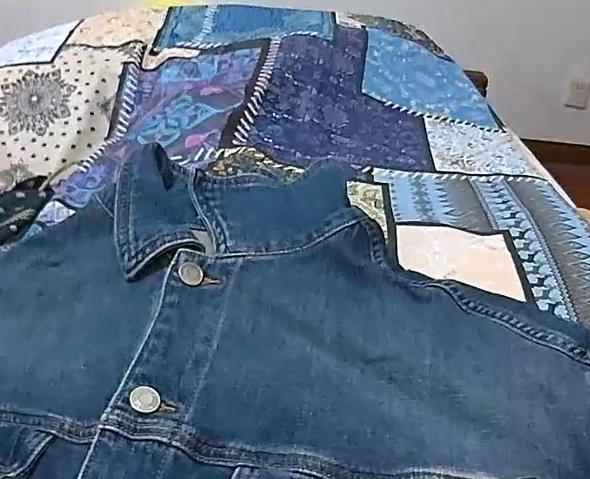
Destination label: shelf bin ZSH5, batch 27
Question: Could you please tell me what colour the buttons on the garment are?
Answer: The buttons are silver.

Question: From the camera's viewpoint, is the patchwork quilt near (334, 106) closer in than the blue denim jacket near (266, 455)? Reply YES or NO.
Answer: NO

Question: In this photo, does point (349, 431) lie less than 50 cm from the point the shot was taken from? Reply YES or NO.
Answer: YES

Question: Identify whichever of point (544, 108) and point (77, 428) lies farther from the camera.
Answer: point (544, 108)

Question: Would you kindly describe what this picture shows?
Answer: A blue denim jacket with metal buttons lies on a bed covered with a colourful patchwork-patterned quilt, with a pale wall and an outlet in the background.

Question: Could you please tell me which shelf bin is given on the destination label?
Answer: Shelf bin ZSH5

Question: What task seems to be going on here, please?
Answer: Possibly folding or laying out clothing

